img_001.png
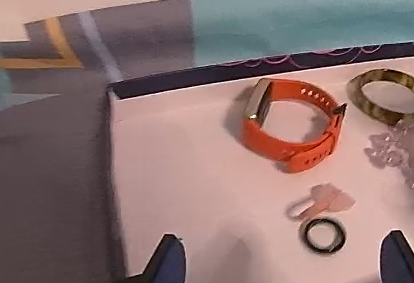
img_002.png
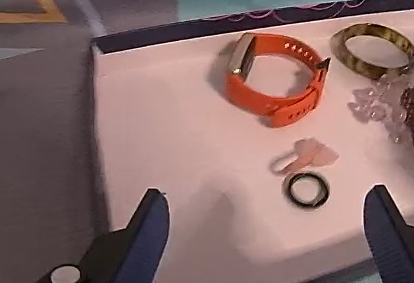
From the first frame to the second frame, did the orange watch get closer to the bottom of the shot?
no
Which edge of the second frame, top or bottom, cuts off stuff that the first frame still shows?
top
